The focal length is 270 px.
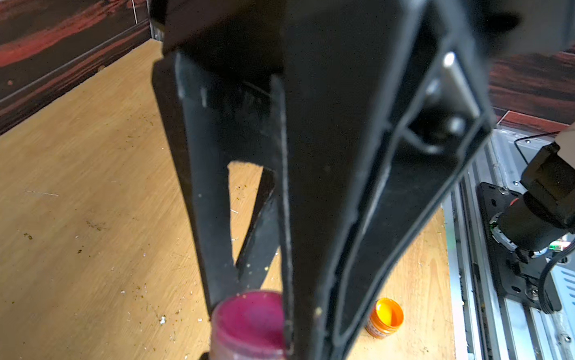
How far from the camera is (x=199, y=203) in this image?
0.241ft

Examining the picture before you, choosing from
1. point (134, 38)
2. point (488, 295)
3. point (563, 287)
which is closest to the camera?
point (488, 295)

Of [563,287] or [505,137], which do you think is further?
[505,137]

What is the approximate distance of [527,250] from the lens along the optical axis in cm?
39.3

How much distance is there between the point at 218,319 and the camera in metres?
0.073

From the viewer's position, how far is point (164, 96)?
0.072 metres

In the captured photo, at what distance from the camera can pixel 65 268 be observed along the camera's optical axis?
0.904 ft

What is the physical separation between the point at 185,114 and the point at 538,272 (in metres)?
0.494

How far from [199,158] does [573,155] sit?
425 mm

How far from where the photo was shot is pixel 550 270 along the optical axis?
40.3 cm

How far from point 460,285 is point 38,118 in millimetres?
681

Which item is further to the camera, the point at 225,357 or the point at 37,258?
the point at 37,258

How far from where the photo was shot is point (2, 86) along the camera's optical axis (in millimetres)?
383

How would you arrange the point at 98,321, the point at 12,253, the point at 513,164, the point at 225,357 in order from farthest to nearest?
the point at 513,164, the point at 12,253, the point at 98,321, the point at 225,357

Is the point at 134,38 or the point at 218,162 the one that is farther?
the point at 134,38

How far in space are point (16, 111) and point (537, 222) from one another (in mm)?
767

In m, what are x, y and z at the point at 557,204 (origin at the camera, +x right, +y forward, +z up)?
(0.309, 0.349, -0.028)

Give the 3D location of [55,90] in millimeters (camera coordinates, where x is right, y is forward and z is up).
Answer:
(-419, 465, 152)

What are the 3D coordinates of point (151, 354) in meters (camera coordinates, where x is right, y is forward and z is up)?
(-0.134, 0.241, -0.160)

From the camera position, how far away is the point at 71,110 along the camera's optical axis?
0.450 metres

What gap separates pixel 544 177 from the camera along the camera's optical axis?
0.360 m

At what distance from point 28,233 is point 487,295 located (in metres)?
0.578

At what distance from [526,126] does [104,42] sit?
0.874 metres
